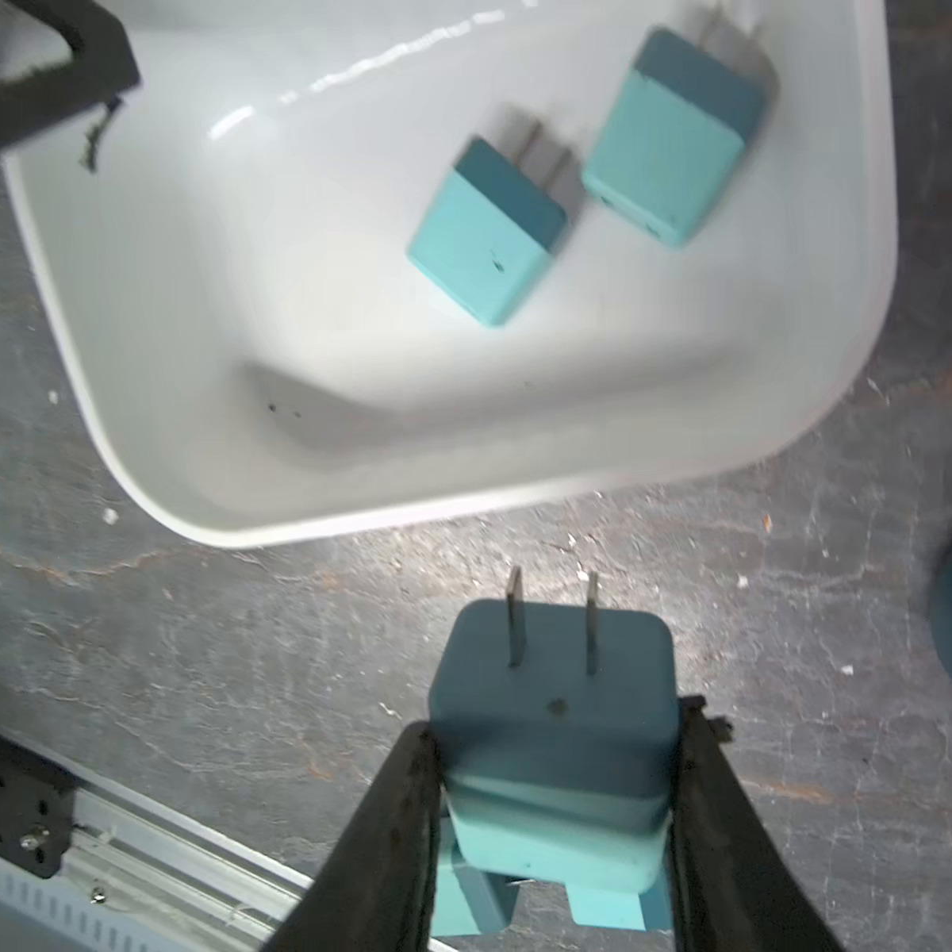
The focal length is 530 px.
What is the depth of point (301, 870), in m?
0.286
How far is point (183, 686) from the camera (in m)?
0.277
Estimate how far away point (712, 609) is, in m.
0.219
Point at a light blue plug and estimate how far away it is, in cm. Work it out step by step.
Pixel: (489, 232)
Opposite edges: (443, 290), (529, 179)
Apparent span = sqrt((529 - 443)^2 + (290 - 179)^2) = 140 px
True span: about 4.7 cm
Depth = focal length * true span / apparent span = 530 * 4.7 / 140 = 17.8 cm
